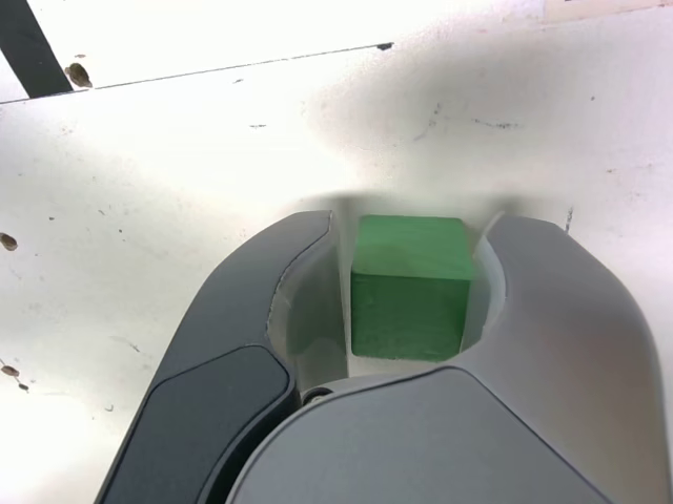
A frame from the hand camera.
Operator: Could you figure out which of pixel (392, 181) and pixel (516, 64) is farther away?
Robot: pixel (392, 181)
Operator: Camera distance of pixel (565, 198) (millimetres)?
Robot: 151 mm
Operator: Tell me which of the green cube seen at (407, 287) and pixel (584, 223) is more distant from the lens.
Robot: pixel (584, 223)
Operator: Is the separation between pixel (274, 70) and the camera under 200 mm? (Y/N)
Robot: Y
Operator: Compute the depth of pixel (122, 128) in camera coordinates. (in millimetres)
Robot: 159 mm
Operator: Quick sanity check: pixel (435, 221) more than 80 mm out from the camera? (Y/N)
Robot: Y
